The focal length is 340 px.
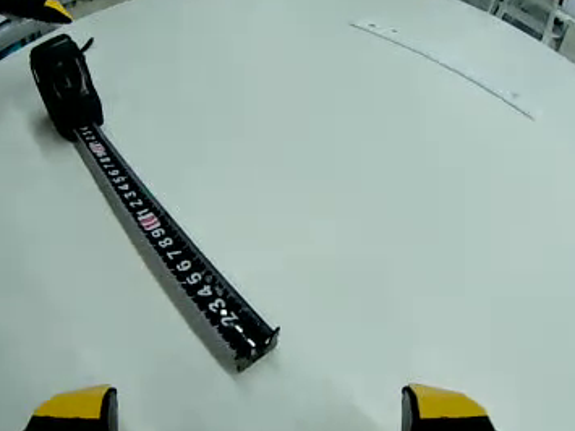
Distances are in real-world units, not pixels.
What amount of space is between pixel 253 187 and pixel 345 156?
0.253 feet

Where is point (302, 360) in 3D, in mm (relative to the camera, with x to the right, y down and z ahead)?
(8, 72, 160)

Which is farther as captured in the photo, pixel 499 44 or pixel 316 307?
pixel 499 44

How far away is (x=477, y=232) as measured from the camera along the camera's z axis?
220mm

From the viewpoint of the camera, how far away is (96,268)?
0.598 feet

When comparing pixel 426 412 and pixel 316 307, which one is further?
pixel 316 307

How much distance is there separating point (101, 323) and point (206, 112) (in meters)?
0.20

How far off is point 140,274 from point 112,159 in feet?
0.33

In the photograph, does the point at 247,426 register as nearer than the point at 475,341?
Yes

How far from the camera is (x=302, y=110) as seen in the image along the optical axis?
0.958 feet

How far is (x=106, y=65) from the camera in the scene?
35.2 centimetres

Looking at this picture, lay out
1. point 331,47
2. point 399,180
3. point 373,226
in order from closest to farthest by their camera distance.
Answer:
point 373,226
point 399,180
point 331,47

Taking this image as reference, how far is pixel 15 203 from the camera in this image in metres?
0.21

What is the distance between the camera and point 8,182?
0.733ft

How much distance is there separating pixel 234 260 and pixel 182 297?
0.121 ft

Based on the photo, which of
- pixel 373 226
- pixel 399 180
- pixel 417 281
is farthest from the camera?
pixel 399 180

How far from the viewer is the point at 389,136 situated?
279 mm

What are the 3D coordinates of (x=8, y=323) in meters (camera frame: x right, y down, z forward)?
(-0.169, 0.065, 0.151)

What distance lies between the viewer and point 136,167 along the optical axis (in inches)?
9.34

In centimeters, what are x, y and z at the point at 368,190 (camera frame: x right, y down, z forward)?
(5.7, -1.8, 23.6)

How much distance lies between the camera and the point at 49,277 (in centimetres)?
17.4

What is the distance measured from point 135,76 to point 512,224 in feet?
1.28

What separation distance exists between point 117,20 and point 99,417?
0.61m
